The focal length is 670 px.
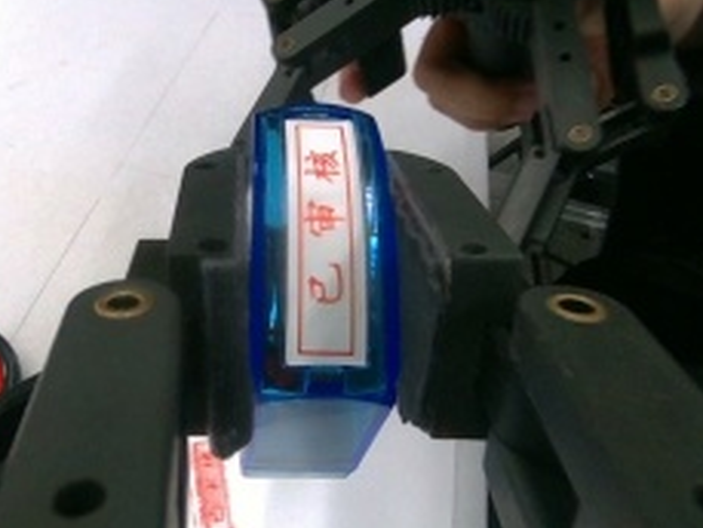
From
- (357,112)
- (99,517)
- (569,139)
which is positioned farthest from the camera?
(569,139)

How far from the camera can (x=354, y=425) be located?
0.106 metres

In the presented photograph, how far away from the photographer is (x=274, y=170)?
105 millimetres

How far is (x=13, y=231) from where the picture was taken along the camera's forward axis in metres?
0.300

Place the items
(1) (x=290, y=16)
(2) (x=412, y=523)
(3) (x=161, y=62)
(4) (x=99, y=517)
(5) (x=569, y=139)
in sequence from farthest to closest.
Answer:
1. (3) (x=161, y=62)
2. (2) (x=412, y=523)
3. (1) (x=290, y=16)
4. (5) (x=569, y=139)
5. (4) (x=99, y=517)

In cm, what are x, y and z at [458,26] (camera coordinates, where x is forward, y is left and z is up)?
(24.8, -3.8, 8.6)

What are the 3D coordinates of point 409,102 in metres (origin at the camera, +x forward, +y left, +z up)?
(0.437, -0.036, 0.103)

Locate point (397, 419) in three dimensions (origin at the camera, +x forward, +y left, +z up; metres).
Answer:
(0.276, -0.018, -0.063)

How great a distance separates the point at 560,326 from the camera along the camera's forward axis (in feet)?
0.257

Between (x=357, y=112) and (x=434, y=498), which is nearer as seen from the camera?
(x=357, y=112)

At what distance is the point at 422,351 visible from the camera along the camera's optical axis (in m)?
0.094

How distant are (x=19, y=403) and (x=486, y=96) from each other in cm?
20.4

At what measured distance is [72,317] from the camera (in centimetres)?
7.3

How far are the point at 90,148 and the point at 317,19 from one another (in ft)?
0.651

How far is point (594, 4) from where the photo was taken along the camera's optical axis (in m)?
0.201

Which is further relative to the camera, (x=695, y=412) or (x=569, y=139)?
(x=569, y=139)

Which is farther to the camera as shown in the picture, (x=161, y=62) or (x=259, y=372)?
(x=161, y=62)

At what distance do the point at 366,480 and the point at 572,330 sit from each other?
0.634 ft

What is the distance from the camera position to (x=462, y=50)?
9.84 inches

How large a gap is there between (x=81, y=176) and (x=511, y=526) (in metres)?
0.308

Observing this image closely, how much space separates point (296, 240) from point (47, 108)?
32.6cm

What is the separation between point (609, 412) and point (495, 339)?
0.078 ft

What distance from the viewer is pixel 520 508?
8.0cm
